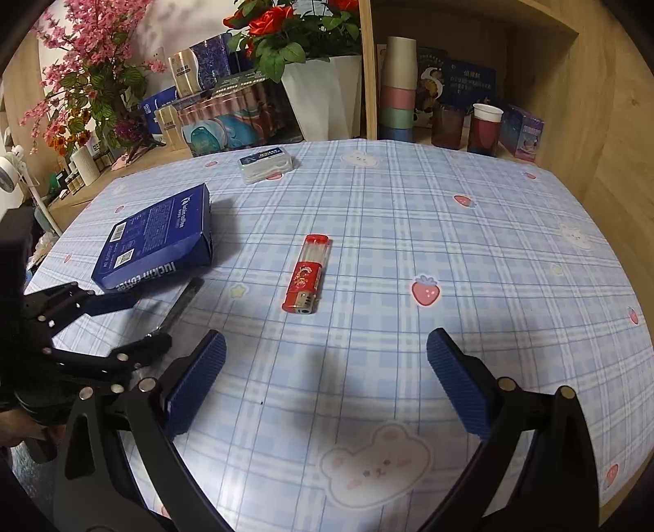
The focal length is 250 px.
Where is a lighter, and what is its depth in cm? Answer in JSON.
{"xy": [308, 274], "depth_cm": 20.8}
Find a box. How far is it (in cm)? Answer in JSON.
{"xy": [159, 237], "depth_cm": 21.8}
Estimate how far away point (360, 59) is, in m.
0.35
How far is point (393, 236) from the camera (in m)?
0.24
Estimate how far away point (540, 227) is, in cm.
23.8
